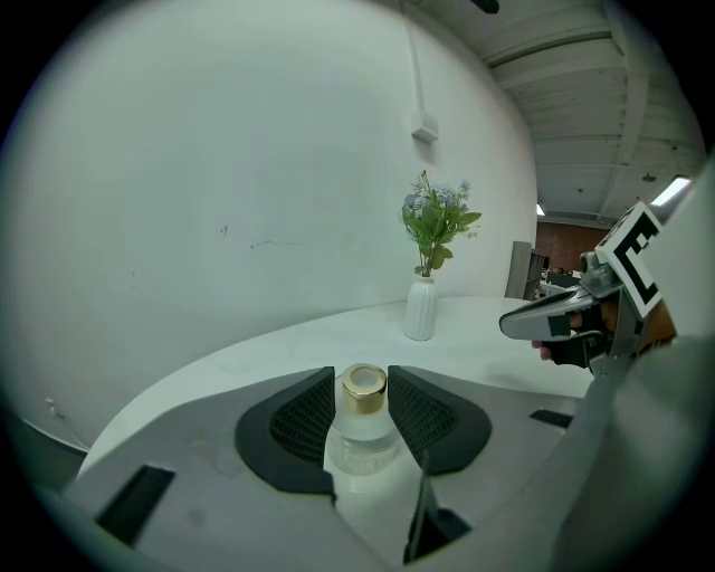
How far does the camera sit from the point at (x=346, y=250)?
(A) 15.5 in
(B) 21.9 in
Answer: A
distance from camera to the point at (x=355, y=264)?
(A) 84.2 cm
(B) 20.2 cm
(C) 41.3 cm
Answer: C
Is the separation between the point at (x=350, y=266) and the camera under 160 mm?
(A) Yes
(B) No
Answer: B
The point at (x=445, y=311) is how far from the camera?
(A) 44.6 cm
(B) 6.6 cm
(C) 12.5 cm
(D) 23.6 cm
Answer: A
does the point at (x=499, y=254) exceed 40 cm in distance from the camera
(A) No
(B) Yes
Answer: B
